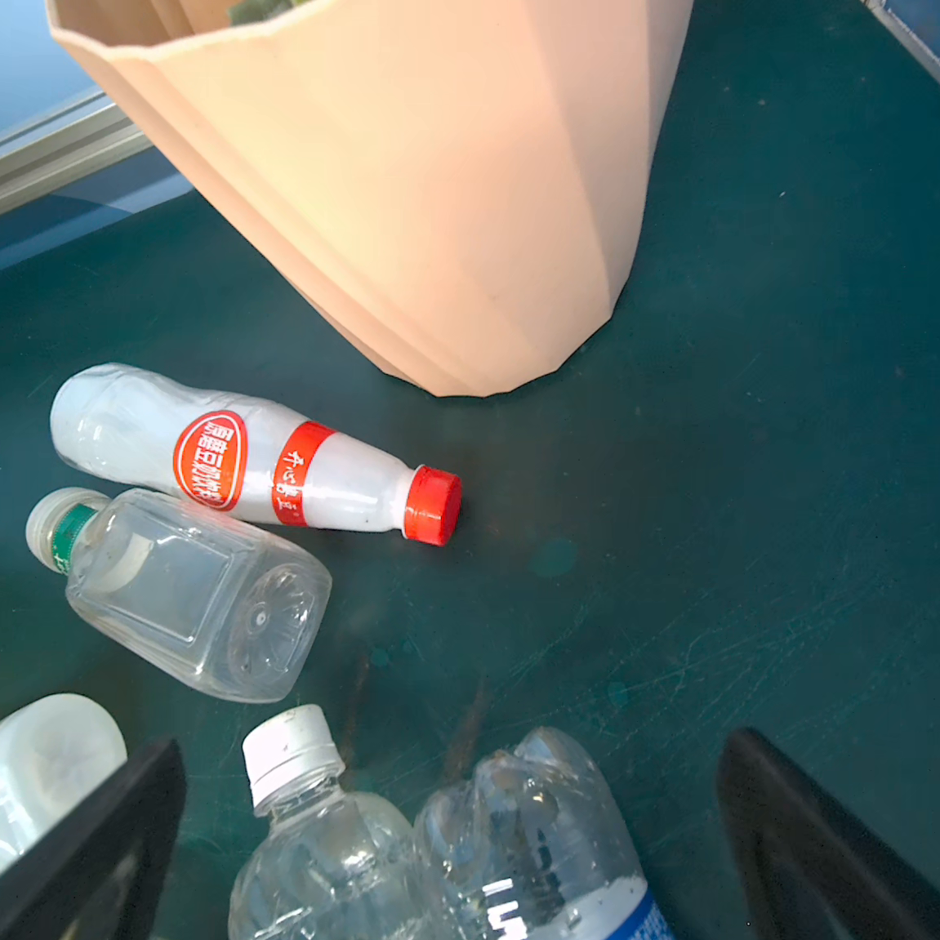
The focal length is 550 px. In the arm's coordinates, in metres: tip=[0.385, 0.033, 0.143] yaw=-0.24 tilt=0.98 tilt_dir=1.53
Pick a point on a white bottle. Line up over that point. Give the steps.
White bottle: at (226, 451)
Where the gripper would land: (507, 761)
Offset right in the picture ≈ -0.116 m
Offset up in the picture ≈ 0.113 m
Picture right, in the arm's axes = (cos(yaw), sin(yaw)) = (cos(-0.24), sin(-0.24)) = (0.971, -0.238)
Picture up, in the arm's axes = (-sin(yaw), cos(yaw)) = (0.238, 0.971)
Move = offset right * picture right + offset up * picture up = -0.116 * (0.971, -0.238) + 0.113 * (0.238, 0.971) = (-0.086, 0.137) m
New position = tip + move = (0.385, 0.033) + (-0.086, 0.137) = (0.299, 0.170) m
Distance to move = sqrt((-0.086)^2 + 0.137^2) = 0.162 m
Lined up already (within 0.02 m)? 0.162 >= 0.02, so no
